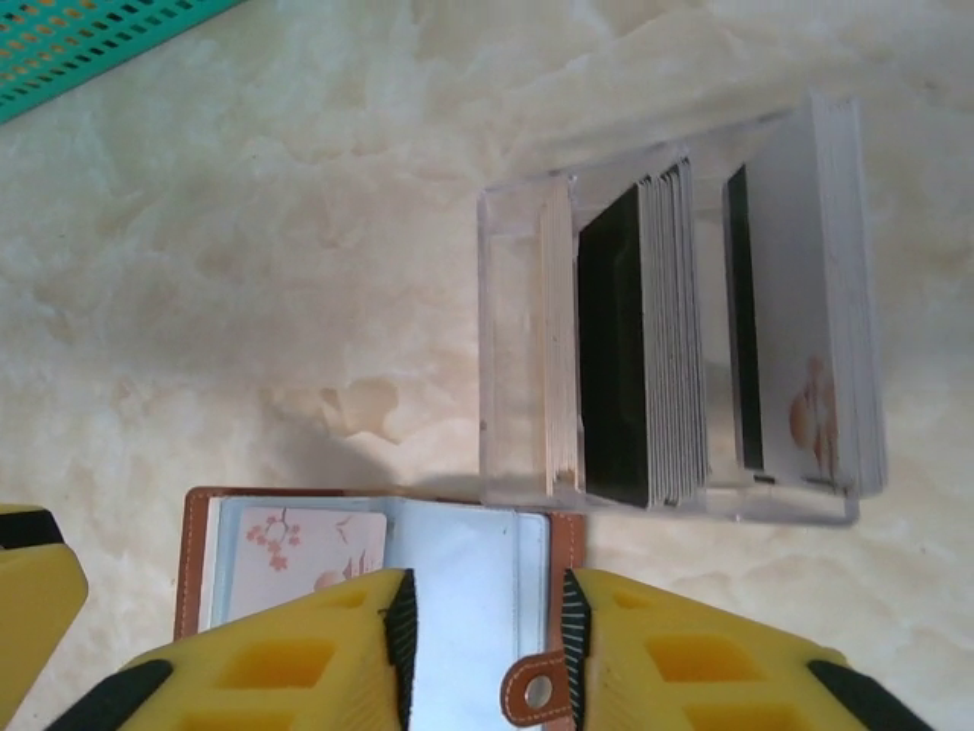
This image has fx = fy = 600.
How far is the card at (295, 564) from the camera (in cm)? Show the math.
Real size ≈ 5.4 cm
Edges: (233, 564), (382, 564)
Size in the image = 382 - 233 = 149 px
Depth = focal length × real size / size in the image = 600 × 5.4 / 149 = 21.7 cm
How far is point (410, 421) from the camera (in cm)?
25.0
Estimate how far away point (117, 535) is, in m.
0.306
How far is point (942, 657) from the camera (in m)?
0.177
